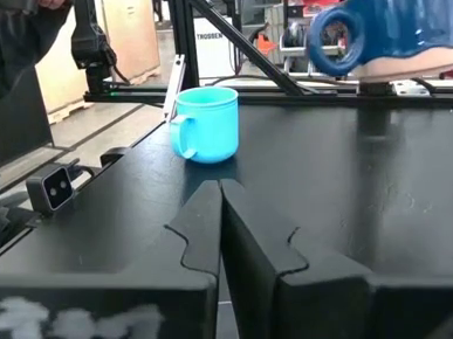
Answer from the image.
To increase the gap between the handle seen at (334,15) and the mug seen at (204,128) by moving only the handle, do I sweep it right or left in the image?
right
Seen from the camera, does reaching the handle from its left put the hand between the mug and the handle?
yes
